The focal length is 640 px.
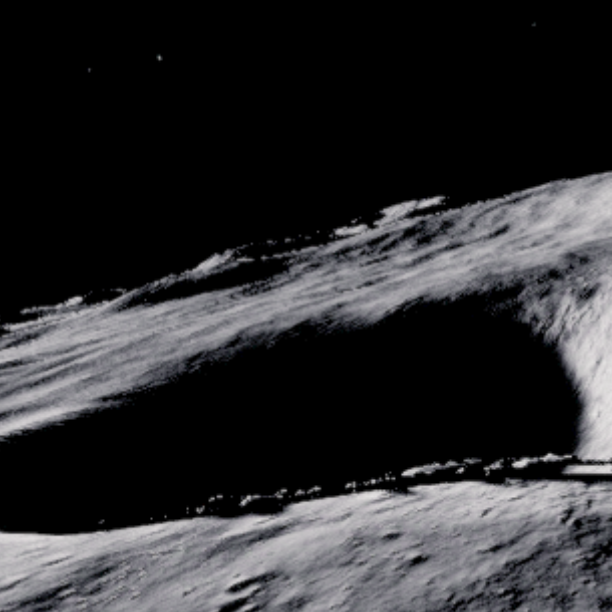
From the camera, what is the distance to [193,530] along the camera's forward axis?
20.8m

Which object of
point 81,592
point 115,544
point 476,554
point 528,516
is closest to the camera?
point 476,554

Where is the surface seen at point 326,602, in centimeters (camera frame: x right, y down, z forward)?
(45, 655, 1394)

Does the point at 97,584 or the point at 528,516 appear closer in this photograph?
the point at 528,516

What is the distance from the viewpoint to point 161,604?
15.6 m

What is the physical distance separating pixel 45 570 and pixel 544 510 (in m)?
14.7

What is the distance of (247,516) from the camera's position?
2124cm

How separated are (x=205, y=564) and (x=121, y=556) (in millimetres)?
3561

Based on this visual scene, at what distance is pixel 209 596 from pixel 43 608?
194 inches

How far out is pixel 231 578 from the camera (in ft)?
52.8

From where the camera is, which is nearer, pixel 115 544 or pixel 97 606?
pixel 97 606

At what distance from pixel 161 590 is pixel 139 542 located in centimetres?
461

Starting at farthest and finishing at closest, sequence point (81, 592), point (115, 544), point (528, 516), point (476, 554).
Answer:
point (115, 544) → point (81, 592) → point (528, 516) → point (476, 554)

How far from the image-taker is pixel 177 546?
1918 centimetres

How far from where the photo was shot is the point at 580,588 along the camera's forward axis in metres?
12.8

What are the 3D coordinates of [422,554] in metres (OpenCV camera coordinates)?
(2.80, 6.01, 15.25)

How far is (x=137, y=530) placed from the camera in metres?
22.4

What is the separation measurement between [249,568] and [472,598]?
5951mm

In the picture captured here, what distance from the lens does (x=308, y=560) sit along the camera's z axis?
16.1 m

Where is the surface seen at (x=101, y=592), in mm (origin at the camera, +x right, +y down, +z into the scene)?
(-5440, 7696, 17040)

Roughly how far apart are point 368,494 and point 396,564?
5792 mm

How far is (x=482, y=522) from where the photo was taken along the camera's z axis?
16.3m
